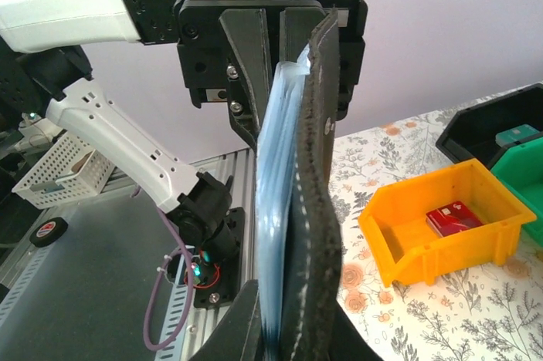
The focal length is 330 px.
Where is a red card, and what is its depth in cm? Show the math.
Location: (453, 218)
Endpoints: (431, 225), (471, 212)
Size in pixels = sqrt((471 - 431)**2 + (225 - 212)**2) = 42 px
Real size ~ 5.9 cm
Distance = focal length * real size / size in pixels = 330 * 5.9 / 42 = 46.4 cm
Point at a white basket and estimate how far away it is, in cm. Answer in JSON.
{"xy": [50, 189], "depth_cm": 82.5}
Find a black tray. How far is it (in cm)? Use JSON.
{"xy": [537, 106], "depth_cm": 54.2}
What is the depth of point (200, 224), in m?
0.460
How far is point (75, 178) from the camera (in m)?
0.804
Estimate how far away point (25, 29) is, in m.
0.323
